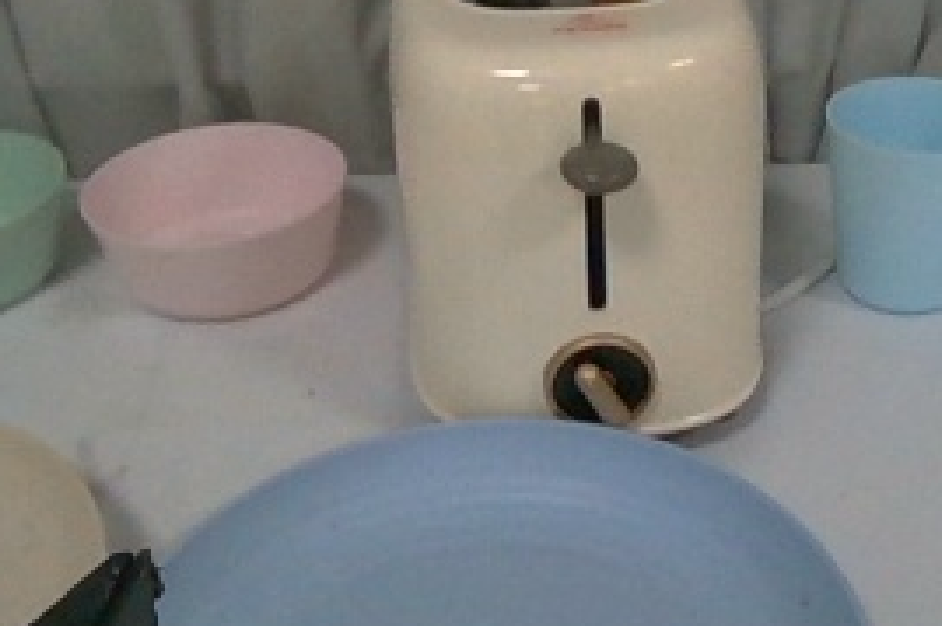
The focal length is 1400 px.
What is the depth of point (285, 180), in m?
0.669
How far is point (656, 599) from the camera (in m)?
0.448
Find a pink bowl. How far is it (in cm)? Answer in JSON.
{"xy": [243, 257], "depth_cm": 58.8}
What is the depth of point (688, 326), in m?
0.492
